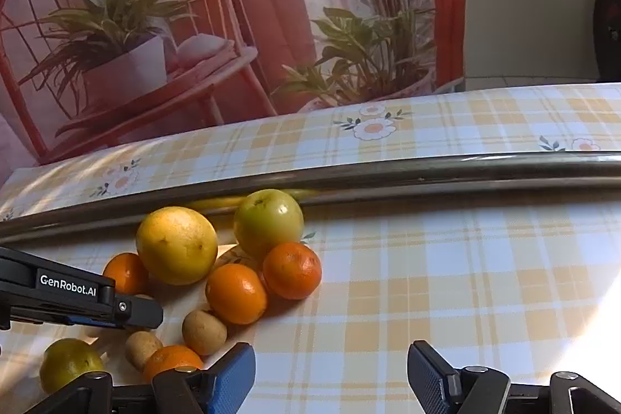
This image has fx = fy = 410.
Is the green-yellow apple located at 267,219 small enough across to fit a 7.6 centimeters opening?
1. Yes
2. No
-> 1
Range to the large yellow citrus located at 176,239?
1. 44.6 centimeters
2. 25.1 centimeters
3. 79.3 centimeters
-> 2
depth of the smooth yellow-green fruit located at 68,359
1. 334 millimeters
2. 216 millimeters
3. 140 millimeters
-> 2
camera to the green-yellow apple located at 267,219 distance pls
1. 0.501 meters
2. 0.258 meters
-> 2
